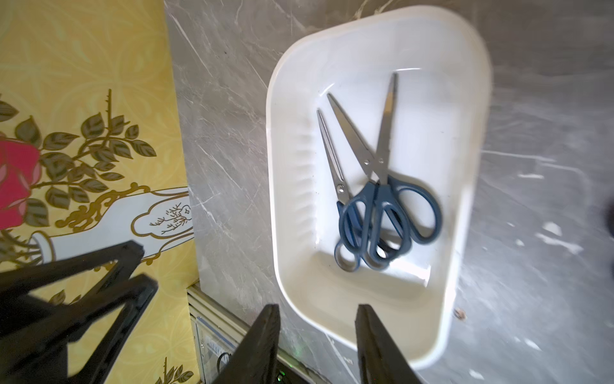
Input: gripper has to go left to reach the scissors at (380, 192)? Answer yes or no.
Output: No
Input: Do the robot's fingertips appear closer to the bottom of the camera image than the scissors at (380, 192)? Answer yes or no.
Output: Yes
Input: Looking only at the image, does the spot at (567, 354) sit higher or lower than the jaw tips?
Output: Lower
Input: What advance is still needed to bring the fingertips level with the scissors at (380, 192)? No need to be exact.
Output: 12 cm
